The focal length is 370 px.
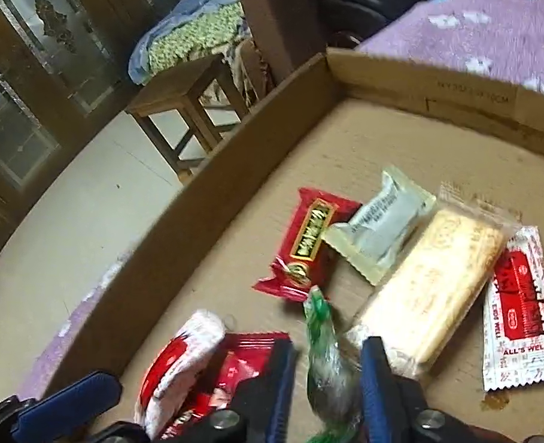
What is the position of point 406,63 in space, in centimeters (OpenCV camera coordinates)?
(7.6, -9.5, 19.4)

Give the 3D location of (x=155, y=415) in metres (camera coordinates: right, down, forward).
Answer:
(-0.056, 0.087, 0.147)

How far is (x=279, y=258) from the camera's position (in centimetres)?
16.6

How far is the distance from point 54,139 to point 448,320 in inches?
122.27

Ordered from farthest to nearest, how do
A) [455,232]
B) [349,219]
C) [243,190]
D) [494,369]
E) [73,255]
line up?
[73,255]
[243,190]
[349,219]
[455,232]
[494,369]

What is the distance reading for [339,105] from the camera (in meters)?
0.245

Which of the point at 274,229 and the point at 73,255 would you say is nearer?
the point at 274,229

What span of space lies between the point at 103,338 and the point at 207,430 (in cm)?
13.5

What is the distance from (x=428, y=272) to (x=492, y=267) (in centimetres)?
2.7

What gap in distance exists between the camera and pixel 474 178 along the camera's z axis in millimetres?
172

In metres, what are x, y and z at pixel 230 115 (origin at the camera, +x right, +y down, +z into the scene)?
(-0.199, -0.480, 1.632)

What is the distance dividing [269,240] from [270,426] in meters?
0.131

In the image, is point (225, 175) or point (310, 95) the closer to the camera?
point (225, 175)

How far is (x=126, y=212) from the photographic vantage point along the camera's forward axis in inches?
70.86

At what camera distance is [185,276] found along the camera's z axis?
207mm

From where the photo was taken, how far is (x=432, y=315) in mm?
125

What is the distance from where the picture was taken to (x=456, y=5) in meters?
0.288

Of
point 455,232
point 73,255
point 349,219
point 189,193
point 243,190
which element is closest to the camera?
point 455,232

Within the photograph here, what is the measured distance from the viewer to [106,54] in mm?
2515

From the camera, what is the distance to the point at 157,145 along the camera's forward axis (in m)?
1.485

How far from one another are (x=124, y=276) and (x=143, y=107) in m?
1.287

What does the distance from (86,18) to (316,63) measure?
2.920m
